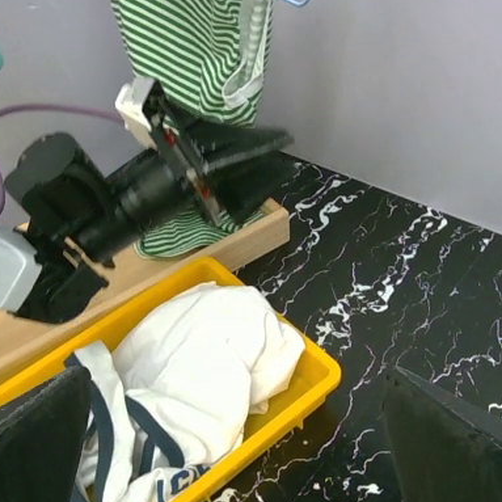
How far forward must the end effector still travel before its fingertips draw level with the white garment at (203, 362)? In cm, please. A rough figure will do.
Still 23 centimeters.
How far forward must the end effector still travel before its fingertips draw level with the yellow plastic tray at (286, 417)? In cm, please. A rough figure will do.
Still 17 centimeters.
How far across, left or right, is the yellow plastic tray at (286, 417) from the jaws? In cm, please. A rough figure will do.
5 centimeters to the right to line up with the yellow plastic tray at (286, 417).
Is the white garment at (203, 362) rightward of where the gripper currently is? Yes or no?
no
